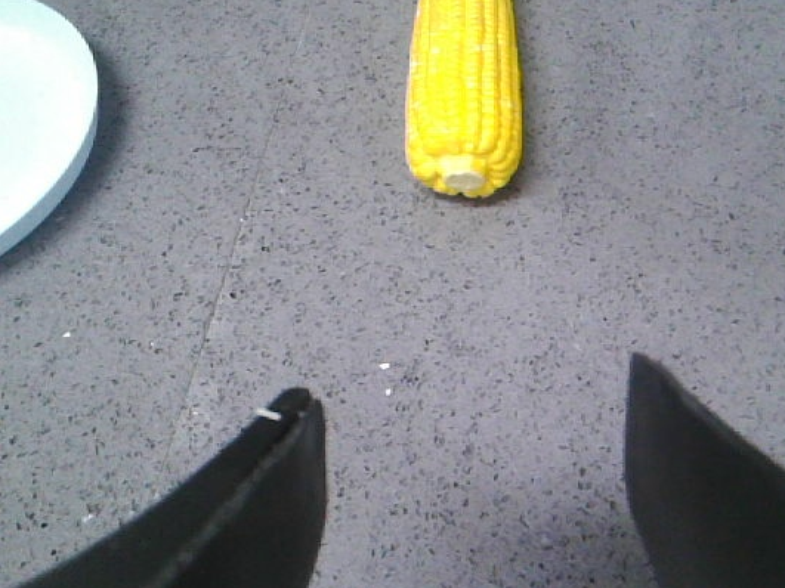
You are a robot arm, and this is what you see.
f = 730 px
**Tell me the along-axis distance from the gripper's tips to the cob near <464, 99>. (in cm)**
20.7 centimetres

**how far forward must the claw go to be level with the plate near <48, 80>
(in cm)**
26.4 centimetres

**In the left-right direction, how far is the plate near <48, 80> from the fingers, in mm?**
left by 209 millimetres

